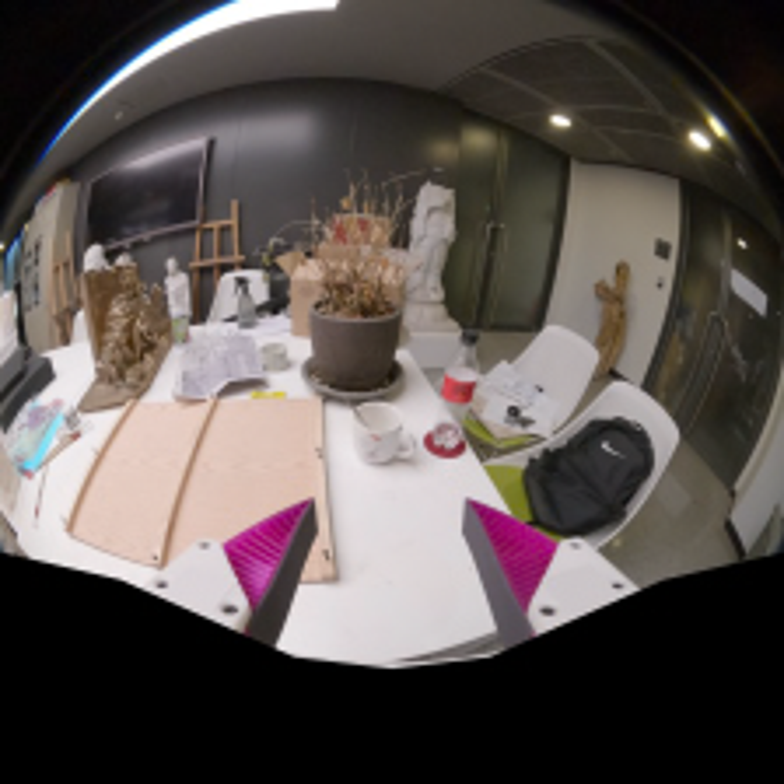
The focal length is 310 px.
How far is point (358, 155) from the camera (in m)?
2.07
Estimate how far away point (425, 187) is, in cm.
199.3
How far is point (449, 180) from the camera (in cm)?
242.3
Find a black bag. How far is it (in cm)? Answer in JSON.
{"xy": [582, 484], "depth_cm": 75.8}
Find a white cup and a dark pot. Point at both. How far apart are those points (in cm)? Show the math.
White cup: at (379, 435), depth ≈ 51.2 cm
Dark pot: at (348, 355), depth ≈ 67.3 cm
Difference in the image plane ≈ 17.3 cm
Depth difference = 67.3 - 51.2 = 16.1 cm
Total distance = √(difference in the image plane² + depth difference²) = √(17.3² + 16.1²) = 23.6 cm
